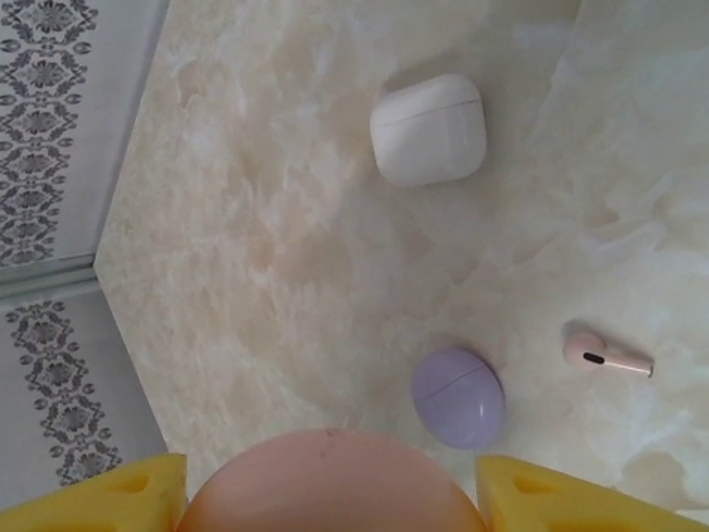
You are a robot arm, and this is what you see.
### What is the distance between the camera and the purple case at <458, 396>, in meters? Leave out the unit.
0.276

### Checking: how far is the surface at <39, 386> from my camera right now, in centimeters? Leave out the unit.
68.8

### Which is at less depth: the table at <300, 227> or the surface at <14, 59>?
table at <300, 227>

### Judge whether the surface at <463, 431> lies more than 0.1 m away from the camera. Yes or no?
Yes

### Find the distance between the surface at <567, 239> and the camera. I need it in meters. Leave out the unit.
0.240

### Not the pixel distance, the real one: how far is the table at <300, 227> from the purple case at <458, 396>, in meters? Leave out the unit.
0.155

